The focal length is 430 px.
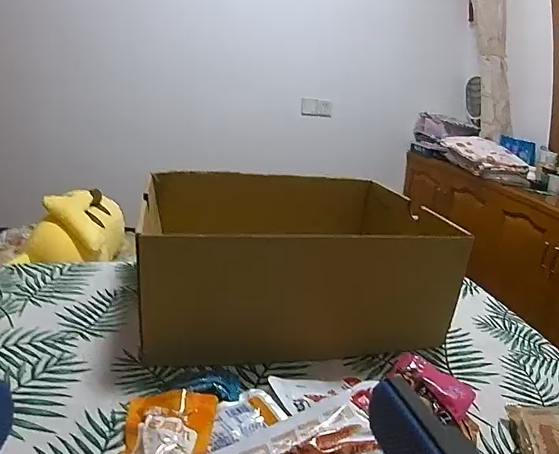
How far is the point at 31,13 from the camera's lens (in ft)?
5.451

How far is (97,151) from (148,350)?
188.8 centimetres

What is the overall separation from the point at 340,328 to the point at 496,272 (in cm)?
161.3

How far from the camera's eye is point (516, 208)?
5.220 feet

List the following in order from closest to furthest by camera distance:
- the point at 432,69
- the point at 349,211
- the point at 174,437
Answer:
the point at 174,437
the point at 349,211
the point at 432,69

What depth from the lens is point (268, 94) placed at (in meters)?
2.131

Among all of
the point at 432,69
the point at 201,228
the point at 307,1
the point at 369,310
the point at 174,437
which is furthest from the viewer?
the point at 432,69

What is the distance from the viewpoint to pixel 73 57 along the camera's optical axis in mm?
1801

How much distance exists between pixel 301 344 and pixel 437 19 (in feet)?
8.183

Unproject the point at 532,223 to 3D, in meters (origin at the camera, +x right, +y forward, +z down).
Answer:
(1.028, 1.498, -0.034)

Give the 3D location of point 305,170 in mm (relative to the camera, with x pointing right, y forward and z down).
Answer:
(144, 2316, -307)

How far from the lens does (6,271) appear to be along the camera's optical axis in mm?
475

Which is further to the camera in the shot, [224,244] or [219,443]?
[224,244]

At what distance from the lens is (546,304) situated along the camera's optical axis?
1.406m

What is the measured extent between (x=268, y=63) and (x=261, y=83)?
4.45 inches

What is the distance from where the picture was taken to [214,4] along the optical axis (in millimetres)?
1912

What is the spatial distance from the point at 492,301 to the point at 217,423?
44.0 cm

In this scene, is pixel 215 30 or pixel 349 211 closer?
pixel 349 211

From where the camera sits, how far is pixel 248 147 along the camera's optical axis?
219.5 centimetres

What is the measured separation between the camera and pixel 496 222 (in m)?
1.714

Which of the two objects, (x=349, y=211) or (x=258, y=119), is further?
(x=258, y=119)

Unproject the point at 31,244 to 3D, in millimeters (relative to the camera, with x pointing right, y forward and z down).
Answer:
(-593, 905, 35)

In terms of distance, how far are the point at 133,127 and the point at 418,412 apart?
2.116m
